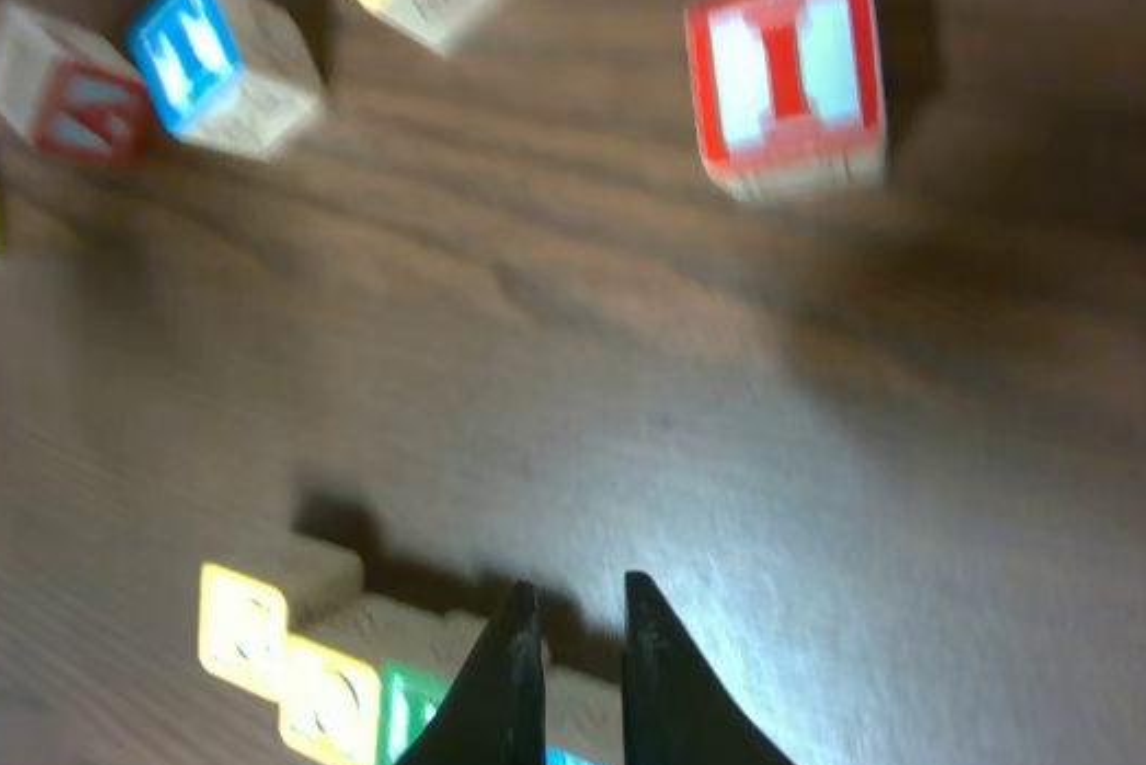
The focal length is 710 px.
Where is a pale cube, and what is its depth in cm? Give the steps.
Pixel: (224, 60)
Opposite edges: (145, 75), (318, 75)
Apparent size = 318 - 145 = 173 px
Real size ≈ 4.3 cm
Distance from the camera = focal length · real size / apparent size = 710 · 4.3 / 173 = 17.6 cm
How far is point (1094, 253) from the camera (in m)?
0.13
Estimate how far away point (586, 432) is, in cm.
17.2
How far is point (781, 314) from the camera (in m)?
0.15
